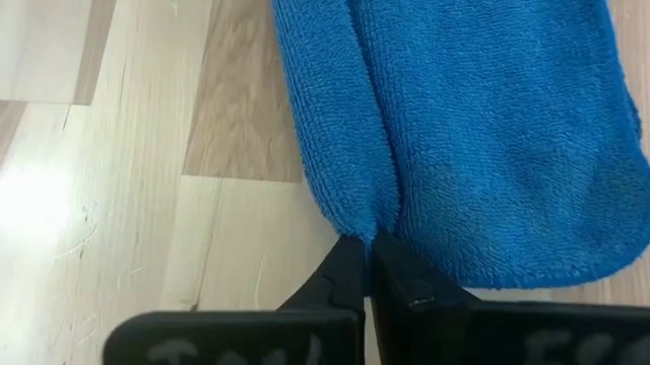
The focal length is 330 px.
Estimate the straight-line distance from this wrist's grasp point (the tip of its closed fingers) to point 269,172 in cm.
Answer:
4.1

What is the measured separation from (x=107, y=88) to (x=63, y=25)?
1.55 inches

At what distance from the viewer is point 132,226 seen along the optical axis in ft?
0.399

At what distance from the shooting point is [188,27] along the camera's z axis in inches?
5.40

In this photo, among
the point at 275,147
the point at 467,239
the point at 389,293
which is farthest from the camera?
the point at 275,147

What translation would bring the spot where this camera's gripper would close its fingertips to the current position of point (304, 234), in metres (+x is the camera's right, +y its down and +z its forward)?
(-0.018, -0.001, 0.007)

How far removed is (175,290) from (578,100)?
155 mm

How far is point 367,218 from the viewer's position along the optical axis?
102 mm

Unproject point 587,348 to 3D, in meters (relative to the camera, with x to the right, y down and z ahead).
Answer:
(0.029, 0.018, 0.037)

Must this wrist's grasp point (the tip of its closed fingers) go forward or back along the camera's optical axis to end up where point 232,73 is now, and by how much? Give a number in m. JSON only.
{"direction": "forward", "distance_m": 0.022}

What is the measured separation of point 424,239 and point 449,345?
6.3cm

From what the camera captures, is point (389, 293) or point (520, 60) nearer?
point (389, 293)

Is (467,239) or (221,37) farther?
(221,37)

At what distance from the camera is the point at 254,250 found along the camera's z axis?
0.381 ft

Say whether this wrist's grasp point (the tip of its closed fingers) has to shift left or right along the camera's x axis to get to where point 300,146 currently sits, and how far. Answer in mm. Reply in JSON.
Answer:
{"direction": "left", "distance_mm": 19}

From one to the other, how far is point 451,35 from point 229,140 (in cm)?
9.1

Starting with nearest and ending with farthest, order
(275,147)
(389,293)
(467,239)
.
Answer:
(389,293)
(467,239)
(275,147)

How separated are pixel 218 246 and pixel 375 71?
83mm

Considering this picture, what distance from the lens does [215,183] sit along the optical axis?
122mm

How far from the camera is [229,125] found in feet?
0.416

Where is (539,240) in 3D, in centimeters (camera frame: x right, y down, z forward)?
(6.7, 1.7, 10.4)

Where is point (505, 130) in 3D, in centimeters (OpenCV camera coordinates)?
(6.2, -1.9, 11.4)

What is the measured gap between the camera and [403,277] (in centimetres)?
7.1

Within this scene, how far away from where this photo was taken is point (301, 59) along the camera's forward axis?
116mm

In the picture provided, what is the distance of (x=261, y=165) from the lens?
0.402ft

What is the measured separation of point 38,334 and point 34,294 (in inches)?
0.55
